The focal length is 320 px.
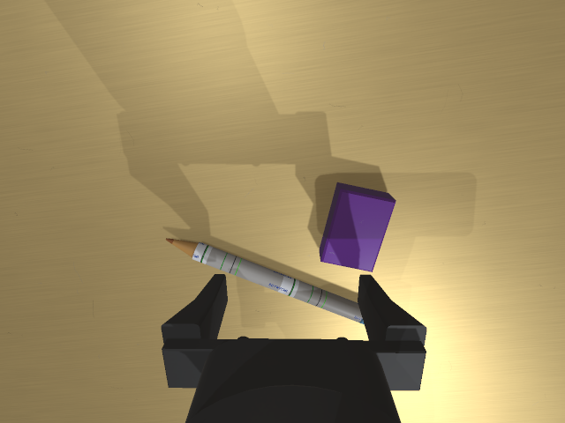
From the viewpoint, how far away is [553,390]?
212mm

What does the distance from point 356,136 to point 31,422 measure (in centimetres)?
30.9

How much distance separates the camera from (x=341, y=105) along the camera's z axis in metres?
0.16

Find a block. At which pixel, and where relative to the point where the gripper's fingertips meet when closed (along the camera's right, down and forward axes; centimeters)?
[356, 226], offset (3.2, -3.1, -0.1)

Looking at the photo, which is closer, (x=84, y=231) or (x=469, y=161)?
(x=469, y=161)

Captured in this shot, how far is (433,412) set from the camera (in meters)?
0.22

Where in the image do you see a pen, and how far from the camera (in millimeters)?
(270, 278), 183 millimeters

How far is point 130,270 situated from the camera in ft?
0.64

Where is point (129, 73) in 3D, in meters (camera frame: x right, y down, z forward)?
(-0.076, -0.068, 0.160)

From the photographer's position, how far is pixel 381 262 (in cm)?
18.7

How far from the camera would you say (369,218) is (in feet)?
0.53

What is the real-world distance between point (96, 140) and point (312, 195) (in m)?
0.12

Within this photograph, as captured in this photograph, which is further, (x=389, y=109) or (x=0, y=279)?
(x=0, y=279)

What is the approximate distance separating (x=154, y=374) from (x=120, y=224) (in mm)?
110

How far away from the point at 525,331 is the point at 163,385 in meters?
0.24

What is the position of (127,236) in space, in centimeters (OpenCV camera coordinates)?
(-9.0, 1.5, 18.9)

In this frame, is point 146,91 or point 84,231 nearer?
point 146,91

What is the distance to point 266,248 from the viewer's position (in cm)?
18.7

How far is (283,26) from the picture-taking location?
5.93 inches
